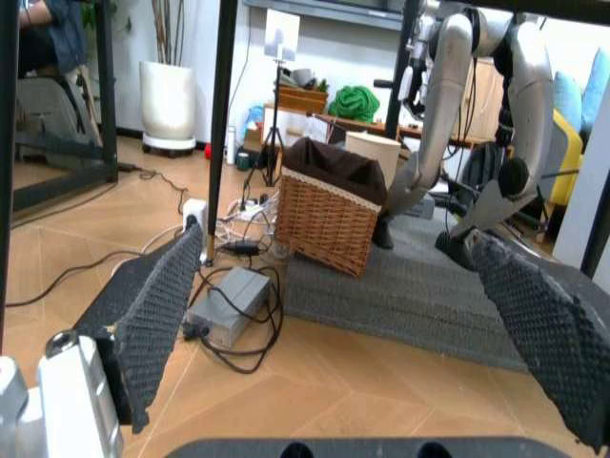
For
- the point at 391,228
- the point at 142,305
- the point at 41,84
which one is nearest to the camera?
the point at 142,305

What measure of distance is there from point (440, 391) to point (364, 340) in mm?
224

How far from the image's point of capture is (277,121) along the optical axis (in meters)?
2.285

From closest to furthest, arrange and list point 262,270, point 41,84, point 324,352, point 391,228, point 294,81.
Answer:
point 324,352, point 262,270, point 391,228, point 41,84, point 294,81

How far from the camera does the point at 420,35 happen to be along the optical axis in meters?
1.046

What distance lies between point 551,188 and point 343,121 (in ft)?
4.424

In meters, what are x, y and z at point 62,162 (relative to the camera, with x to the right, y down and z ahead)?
(-1.395, -0.289, 1.757)

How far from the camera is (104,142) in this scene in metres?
1.640

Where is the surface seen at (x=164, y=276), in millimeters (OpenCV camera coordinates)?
(-40, 10, 88)

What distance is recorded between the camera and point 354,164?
126.9 cm

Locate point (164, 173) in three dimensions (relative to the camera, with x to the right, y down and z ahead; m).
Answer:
(-0.908, -0.277, 2.002)

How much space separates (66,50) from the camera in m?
1.726

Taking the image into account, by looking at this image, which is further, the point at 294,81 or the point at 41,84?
the point at 294,81

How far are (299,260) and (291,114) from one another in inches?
57.64

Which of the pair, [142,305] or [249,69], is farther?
[249,69]

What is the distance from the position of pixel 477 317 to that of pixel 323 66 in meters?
2.013

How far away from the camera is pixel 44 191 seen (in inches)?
50.17

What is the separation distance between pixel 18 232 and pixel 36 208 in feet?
0.732

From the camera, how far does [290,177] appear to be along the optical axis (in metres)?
0.917

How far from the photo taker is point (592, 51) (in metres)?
2.199

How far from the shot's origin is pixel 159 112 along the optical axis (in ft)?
7.306

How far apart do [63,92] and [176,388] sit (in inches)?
62.09

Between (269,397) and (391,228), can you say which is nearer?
(269,397)
